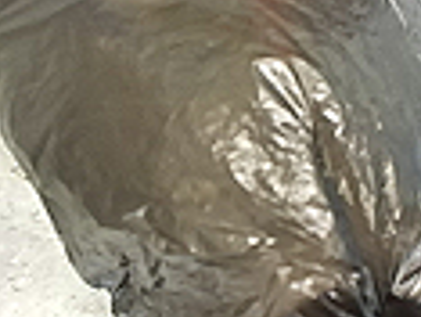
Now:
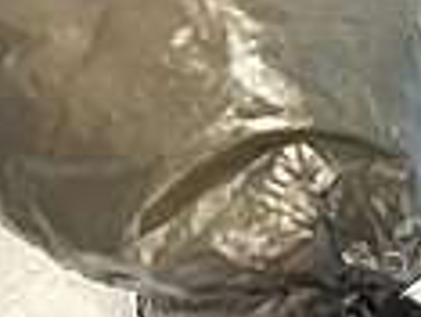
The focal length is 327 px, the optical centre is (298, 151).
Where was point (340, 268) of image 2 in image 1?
out of view
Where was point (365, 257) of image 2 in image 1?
out of view
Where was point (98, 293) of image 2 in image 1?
out of view
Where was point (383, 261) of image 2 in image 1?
out of view
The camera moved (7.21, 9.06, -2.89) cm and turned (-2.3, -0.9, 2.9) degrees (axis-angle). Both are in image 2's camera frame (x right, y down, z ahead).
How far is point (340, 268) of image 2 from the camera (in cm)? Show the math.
In image 1: out of view, so can't triangulate
Depth ≈ 12.0 cm
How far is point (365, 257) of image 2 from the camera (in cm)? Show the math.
In image 1: out of view, so can't triangulate
Depth ≈ 12.2 cm
